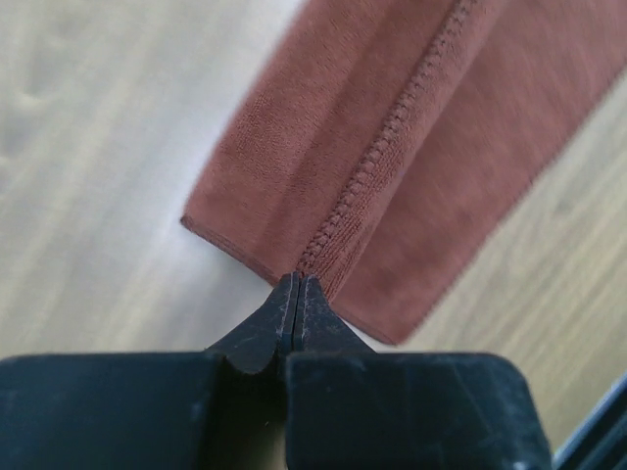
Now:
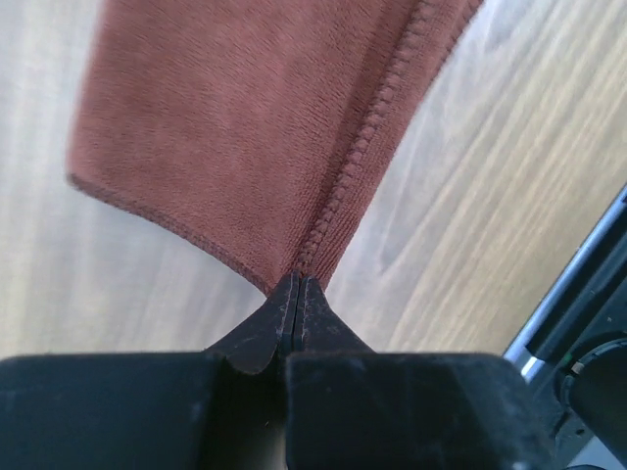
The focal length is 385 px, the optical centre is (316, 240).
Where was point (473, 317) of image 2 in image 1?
hidden
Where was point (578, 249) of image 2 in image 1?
[611, 389]
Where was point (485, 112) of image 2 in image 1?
[545, 261]
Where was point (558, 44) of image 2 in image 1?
[606, 221]
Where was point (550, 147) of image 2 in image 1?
[593, 297]
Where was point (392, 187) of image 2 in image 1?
[461, 308]
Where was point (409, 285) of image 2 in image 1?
hidden
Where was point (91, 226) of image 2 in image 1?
[207, 296]
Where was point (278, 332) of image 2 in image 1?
on the gripper
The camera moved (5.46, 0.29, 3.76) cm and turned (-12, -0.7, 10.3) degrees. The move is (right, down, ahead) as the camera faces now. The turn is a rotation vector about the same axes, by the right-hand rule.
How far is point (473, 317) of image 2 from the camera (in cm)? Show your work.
In image 1: hidden, so can't triangulate
Depth ~ 23.6 cm
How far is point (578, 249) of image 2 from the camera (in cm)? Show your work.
In image 1: (611, 389)
Lens distortion: small
Corrected for the turn = (611, 389) rotated by (12, 0.7, -10.3) degrees = (620, 251)
Disparity in x = 620 - 578 = 42 px
Pixels from centre = 620 - 316 = 304 px
Depth = (focal length * move right - pixels from centre * move ahead) / disparity = (385 * 5.46 - 304 * 3.76) / 42 = (2102.1 - 1143.04) / 42 = 959.06 / 42 = 22.8 cm
